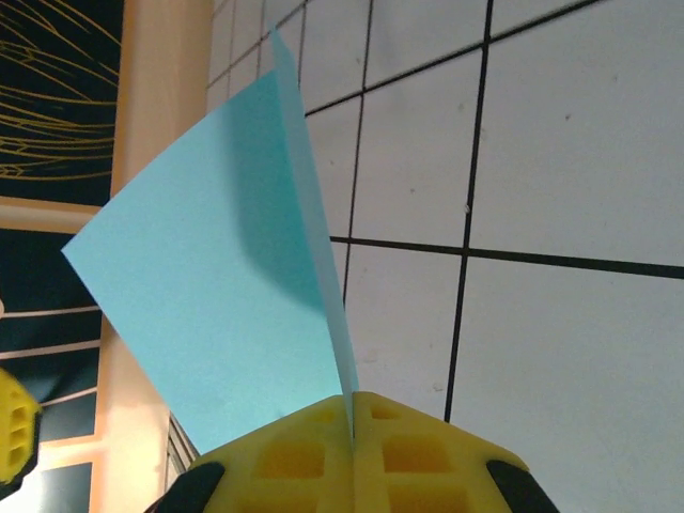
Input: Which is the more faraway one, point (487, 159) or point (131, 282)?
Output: point (487, 159)
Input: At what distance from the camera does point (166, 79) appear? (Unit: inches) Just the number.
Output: 25.7
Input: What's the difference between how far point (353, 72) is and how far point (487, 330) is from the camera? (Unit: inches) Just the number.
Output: 4.0
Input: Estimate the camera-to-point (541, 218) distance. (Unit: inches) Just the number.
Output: 6.8
